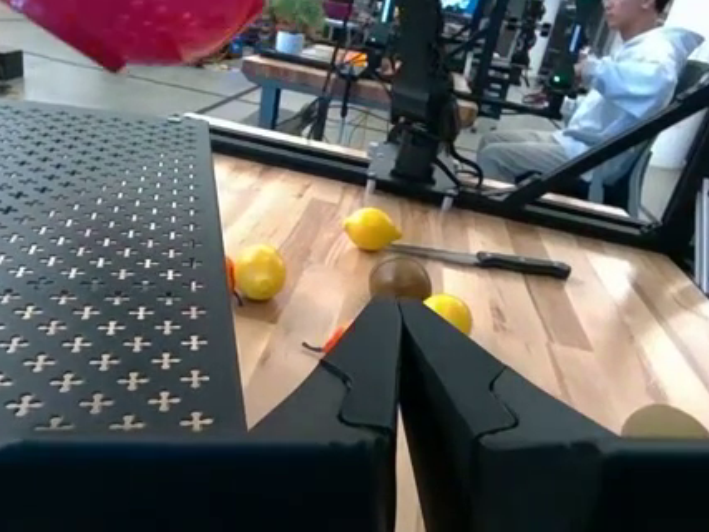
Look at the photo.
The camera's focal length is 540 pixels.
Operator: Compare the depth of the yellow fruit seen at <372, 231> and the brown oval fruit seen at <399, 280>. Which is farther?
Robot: yellow fruit
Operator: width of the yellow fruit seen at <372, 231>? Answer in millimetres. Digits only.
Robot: 45
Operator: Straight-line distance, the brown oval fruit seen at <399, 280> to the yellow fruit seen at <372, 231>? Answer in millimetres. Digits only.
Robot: 125
